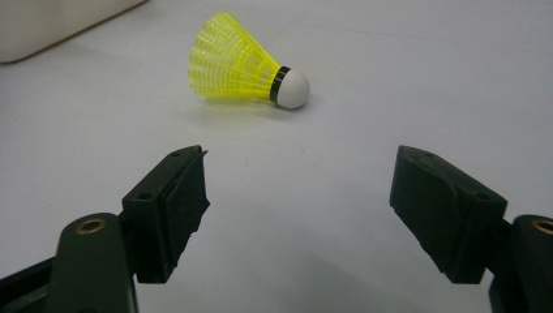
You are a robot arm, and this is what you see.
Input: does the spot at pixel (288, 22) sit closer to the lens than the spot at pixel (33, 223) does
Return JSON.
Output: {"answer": false}
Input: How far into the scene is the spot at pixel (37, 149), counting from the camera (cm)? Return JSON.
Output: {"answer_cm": 21.1}
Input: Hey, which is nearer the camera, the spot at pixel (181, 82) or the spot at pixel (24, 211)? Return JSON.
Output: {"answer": "spot at pixel (24, 211)"}
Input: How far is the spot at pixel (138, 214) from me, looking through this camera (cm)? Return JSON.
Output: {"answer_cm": 6.6}
